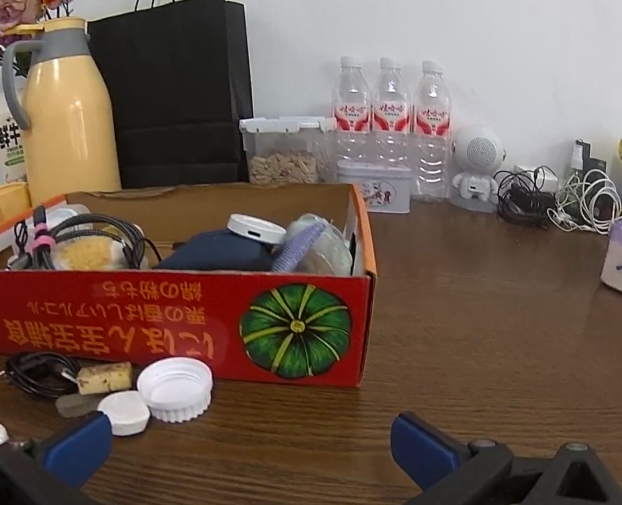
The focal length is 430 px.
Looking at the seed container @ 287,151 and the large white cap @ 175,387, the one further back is the seed container.
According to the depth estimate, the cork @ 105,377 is 215 mm from the camera.
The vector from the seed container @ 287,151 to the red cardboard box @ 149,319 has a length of 409 mm.
